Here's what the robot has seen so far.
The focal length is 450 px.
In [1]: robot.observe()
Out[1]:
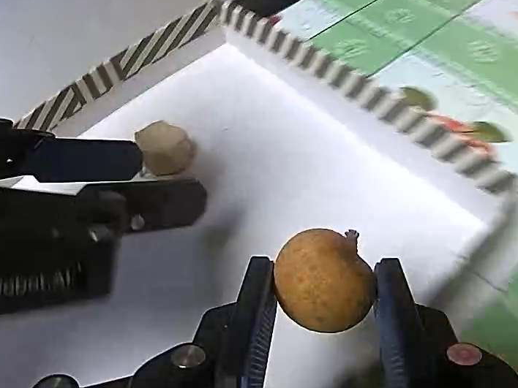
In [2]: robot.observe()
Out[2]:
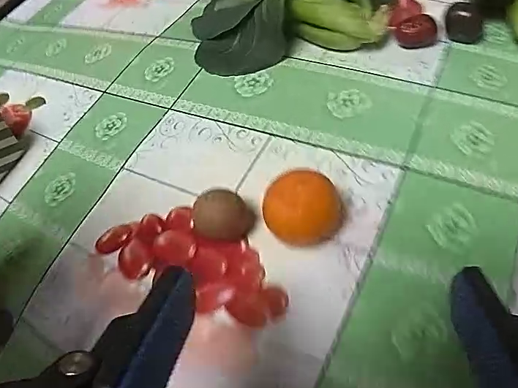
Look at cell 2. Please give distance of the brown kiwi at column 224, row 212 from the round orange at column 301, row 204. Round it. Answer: 3 cm
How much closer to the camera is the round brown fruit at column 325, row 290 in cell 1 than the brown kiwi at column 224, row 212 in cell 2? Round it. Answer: 7 cm
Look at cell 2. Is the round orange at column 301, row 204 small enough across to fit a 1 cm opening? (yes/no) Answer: No
